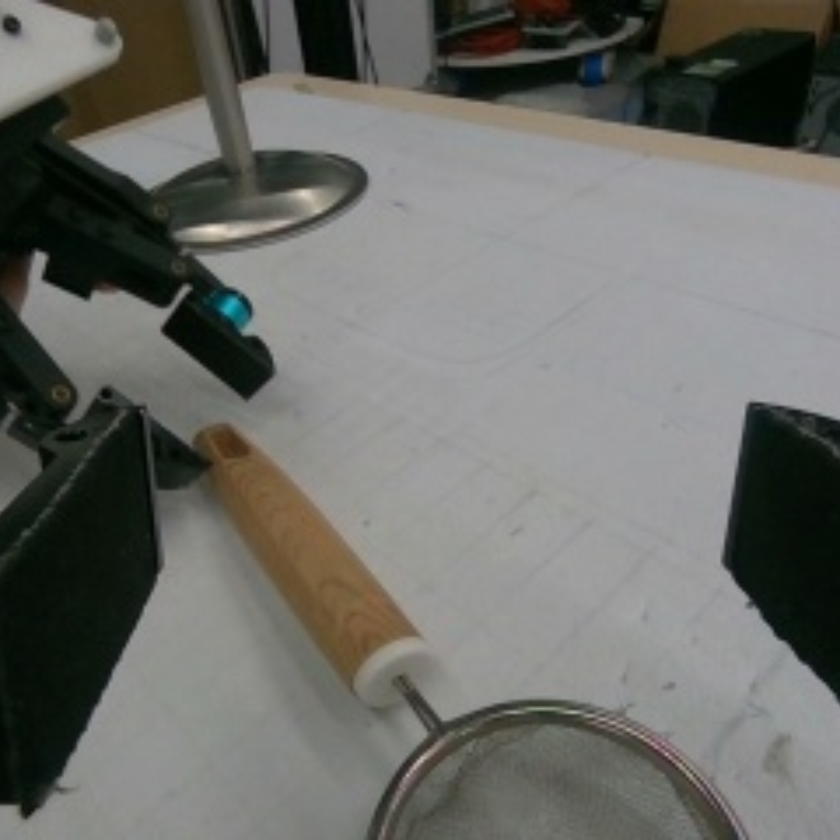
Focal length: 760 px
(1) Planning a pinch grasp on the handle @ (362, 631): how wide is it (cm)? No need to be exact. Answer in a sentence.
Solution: The estimated width of the handle @ (362, 631) is 2 centimetres.
